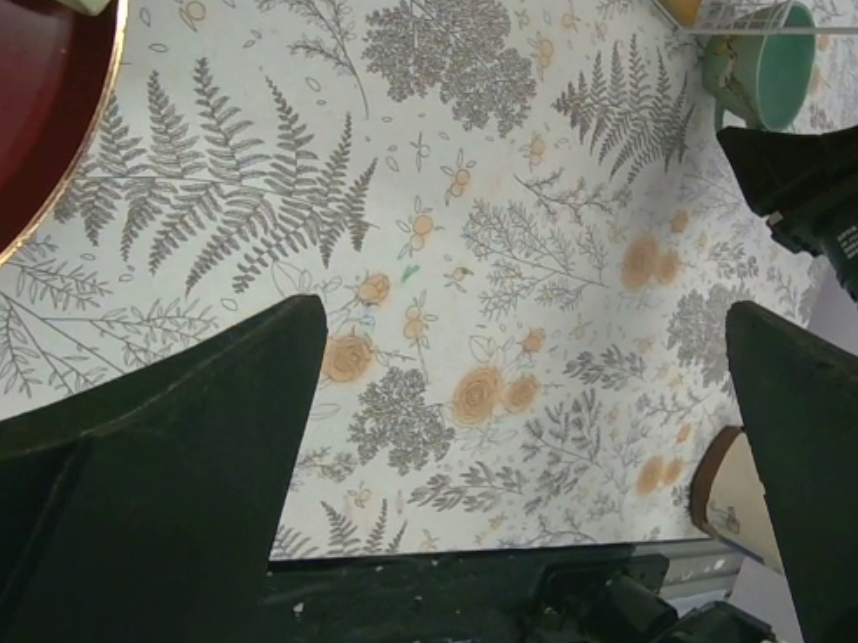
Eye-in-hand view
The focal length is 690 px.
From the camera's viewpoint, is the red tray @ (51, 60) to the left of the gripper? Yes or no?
Yes
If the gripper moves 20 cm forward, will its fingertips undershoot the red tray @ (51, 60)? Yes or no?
No
